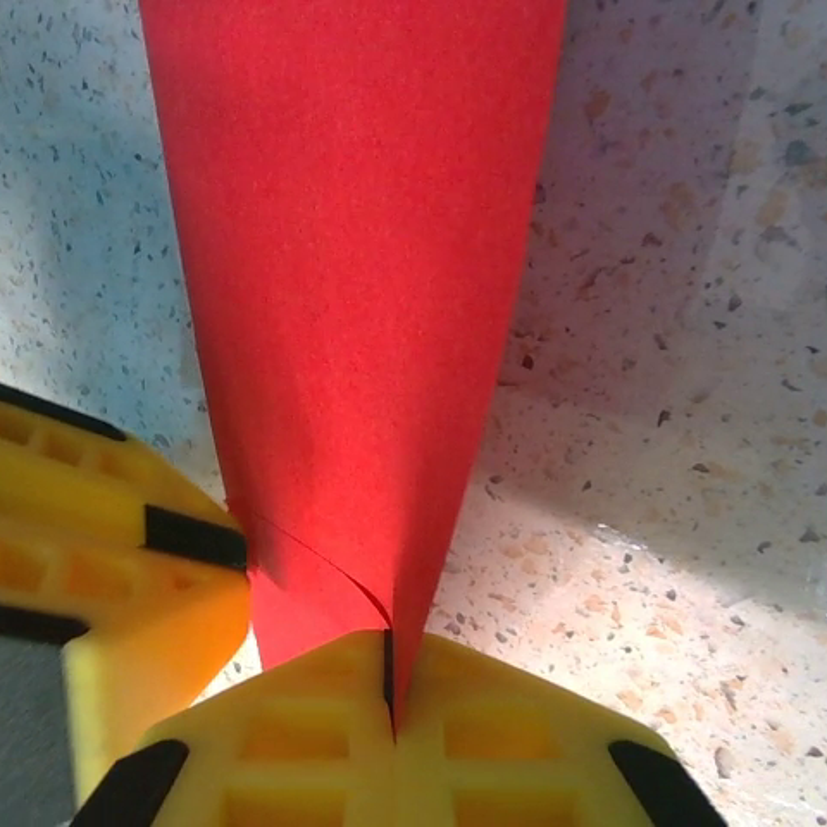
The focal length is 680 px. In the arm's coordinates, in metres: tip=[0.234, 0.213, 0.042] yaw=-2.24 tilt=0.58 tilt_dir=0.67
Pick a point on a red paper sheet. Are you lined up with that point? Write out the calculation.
Red paper sheet: at (352, 142)
Where the gripper would land: (503, 555)
Gap right in the image ≈ -0.020 m
Gap up in the image ≈ 0.069 m
Image right, in the arm's axes = (cos(yaw), sin(yaw)) = (cos(-2.24), sin(-2.24)) = (-0.620, -0.784)
Image up, in the arm's axes = (-sin(yaw), cos(yaw)) = (0.784, -0.620)
Move = gap right × image right + gap up × image up = -0.020 × (-0.620, -0.784) + 0.069 × (0.784, -0.620) = (0.066, -0.027) m
Goal = tip + move = (0.234, 0.213) + (0.066, -0.027) = (0.300, 0.186) m
Distance to move = √(0.066² + (-0.027)²) = 0.071 m
Lined up (within 0.02 m)? 0.071 ≥ 0.02, so no
